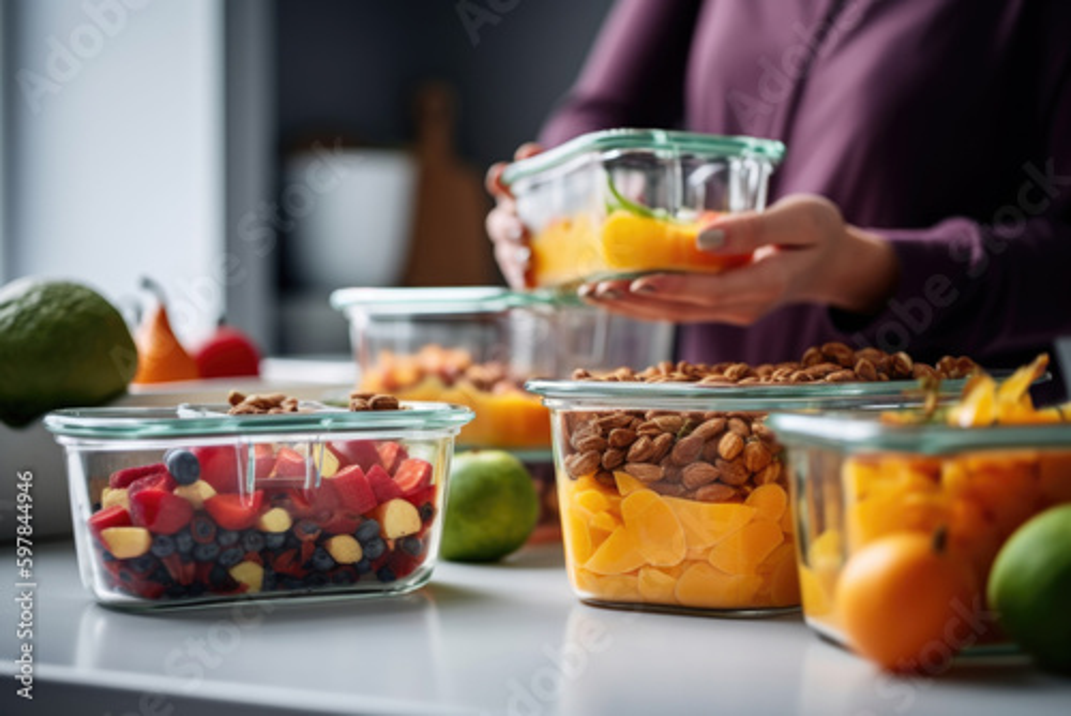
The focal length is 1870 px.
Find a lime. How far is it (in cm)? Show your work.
Location: (487, 506)
Edges: (472, 560), (502, 451)
Size in pixels = √((502 - 472)² + (560 - 451)²) = 113 px
Real size ≈ 5.7 cm
Distance = focal length × real size / size in pixels = 1870 × 5.7 / 113 = 94.3 cm
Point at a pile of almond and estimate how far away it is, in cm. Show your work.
Location: (716, 434)
Edges: (566, 468), (973, 361)
Size in pixels = √((973 - 566)² + (468 - 361)²) = 421 px
Real size ≈ 18.0 cm
Distance = focal length × real size / size in pixels = 1870 × 18.0 / 421 = 80.0 cm
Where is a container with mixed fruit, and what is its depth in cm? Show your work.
Location: (258, 498)
Edges: (73, 506), (442, 489)
Size in pixels = √((442 - 73)² + (506 - 489)²) = 369 px
Real size ≈ 16.1 cm
Distance = focal length × real size / size in pixels = 1870 × 16.1 / 369 = 81.6 cm
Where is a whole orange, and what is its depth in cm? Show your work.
Location: (909, 603)
Edges: (847, 564), (973, 642)
Size in pixels = √((973 - 847)² + (642 - 564)²) = 148 px
Real size ≈ 5.5 cm
Distance = focal length × real size / size in pixels = 1870 × 5.5 / 148 = 69.5 cm
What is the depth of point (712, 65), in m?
1.29
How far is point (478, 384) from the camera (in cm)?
106.8
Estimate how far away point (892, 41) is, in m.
1.20
